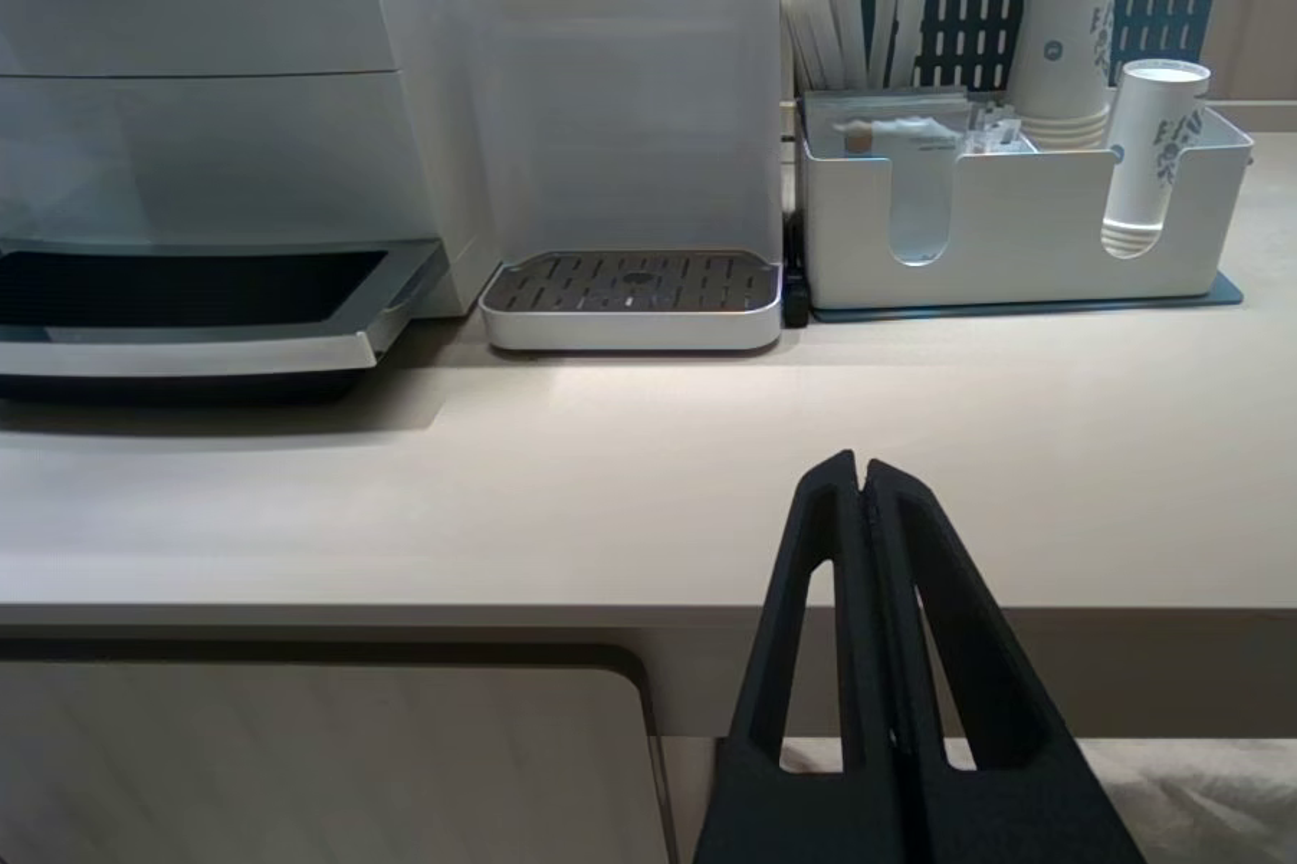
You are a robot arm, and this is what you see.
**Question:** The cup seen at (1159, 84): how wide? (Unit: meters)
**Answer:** 0.047 meters

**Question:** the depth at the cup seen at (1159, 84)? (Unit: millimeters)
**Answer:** 560 millimeters

